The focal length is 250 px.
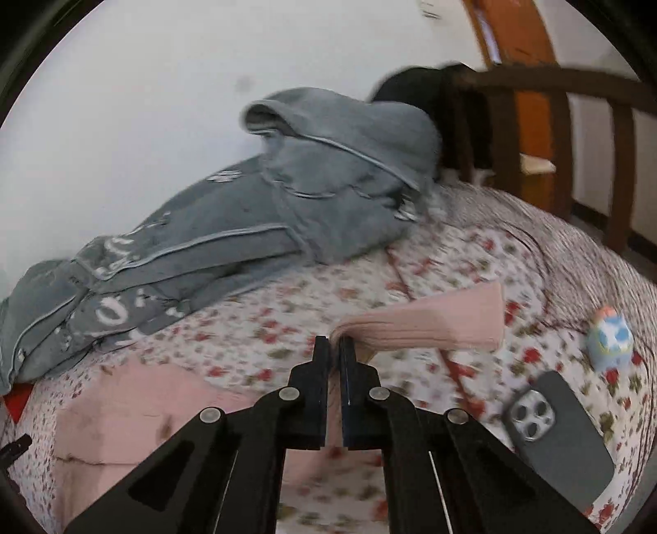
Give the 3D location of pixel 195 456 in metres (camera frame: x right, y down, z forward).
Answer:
(-0.036, 0.047, 0.047)

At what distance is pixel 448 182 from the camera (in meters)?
0.536

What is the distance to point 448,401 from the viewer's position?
0.182m

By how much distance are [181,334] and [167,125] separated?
0.625 m

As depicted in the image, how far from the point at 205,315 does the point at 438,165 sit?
2.087 feet

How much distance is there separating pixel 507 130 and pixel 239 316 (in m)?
0.590

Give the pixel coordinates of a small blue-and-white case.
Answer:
(610,341)

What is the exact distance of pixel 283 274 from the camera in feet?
1.547

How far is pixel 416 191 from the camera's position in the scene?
422mm

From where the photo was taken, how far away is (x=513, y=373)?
0.586 feet

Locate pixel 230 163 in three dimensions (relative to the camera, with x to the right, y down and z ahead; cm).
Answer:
(-31.0, -35.0, 65.9)

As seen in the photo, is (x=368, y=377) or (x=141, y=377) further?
(x=141, y=377)

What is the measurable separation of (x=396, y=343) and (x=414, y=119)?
1.445 feet

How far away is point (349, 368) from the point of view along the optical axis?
9.5cm

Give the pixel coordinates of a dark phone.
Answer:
(563, 440)

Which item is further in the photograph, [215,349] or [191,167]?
[191,167]

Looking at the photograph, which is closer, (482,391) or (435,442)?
(435,442)

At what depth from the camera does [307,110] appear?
406 millimetres

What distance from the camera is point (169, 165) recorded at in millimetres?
597
